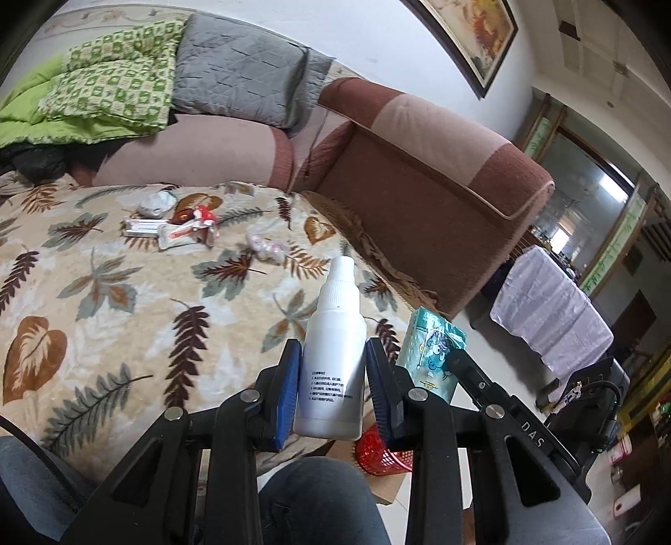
Q: What's the camera-distance offset of pixel (547,266) beyond pixel (374,60) (centimetres)? Answer in a sentence.
A: The depth of pixel (547,266) exceeds that of pixel (374,60) by 27.8cm.
Q: Pixel (427,216) — depth (centimetres)? Answer in a sentence.
A: The distance from the camera to pixel (427,216) comes out to 73.0cm.
Q: How much distance lies between pixel (547,266) and pixel (374,60), point to point (centimetres)? Answer in a sentence.
A: The distance separating pixel (547,266) and pixel (374,60) is roughly 159.8cm.
Q: Which is nearer in depth, pixel (140,120) or pixel (318,344)? Answer in a sentence.
A: Of pixel (140,120) and pixel (318,344), the camera is closer to pixel (318,344).
Q: I'm wondering how far pixel (140,120) is from pixel (524,114). Use centimetres. Answer in a sentence.
A: distance from pixel (524,114) to pixel (140,120) is roughly 379.6cm
Q: Quick one: depth of pixel (524,260) (centimetres)? Answer in a sentence.
A: Pixel (524,260) is at a depth of 135.6cm.
Q: So how far away from us is pixel (524,114) in this picture (centimetres)? Answer in a sentence.
A: The range from the camera to pixel (524,114) is 210.6cm.
